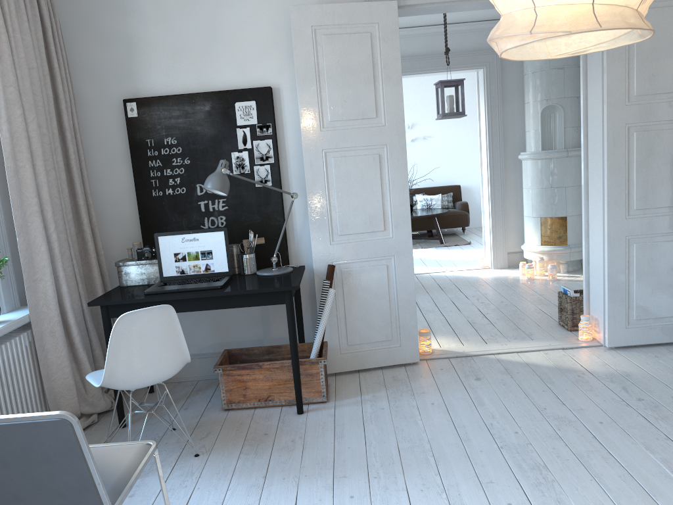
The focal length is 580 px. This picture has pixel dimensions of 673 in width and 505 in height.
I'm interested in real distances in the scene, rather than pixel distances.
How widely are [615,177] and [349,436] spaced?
237 cm

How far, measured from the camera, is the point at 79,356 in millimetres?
3338

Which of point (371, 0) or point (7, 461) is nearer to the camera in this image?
point (7, 461)

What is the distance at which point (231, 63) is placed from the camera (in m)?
3.72

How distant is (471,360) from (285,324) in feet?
4.25

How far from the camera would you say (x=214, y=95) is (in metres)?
3.70

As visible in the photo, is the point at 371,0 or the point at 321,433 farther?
the point at 371,0

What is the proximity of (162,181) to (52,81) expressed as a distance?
85 centimetres

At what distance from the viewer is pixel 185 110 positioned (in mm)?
3715

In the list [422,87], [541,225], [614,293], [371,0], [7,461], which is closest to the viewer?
[7,461]

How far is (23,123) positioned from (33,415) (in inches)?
79.4

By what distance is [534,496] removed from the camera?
2362 mm

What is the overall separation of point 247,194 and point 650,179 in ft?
8.55

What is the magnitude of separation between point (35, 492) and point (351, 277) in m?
2.41

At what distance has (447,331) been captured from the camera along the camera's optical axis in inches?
184

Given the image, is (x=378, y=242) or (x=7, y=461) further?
(x=378, y=242)

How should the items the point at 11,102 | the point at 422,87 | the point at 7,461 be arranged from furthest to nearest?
the point at 422,87
the point at 11,102
the point at 7,461

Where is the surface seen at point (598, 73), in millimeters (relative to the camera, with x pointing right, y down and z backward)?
(1694, -1228, -3770)

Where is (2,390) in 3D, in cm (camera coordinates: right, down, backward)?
(-165, 63, -288)

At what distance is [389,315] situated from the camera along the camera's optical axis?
3887 millimetres

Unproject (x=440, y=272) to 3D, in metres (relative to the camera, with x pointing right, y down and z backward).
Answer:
(1.25, 0.11, -7.03)

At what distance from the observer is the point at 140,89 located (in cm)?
375

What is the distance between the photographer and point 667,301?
3.88m
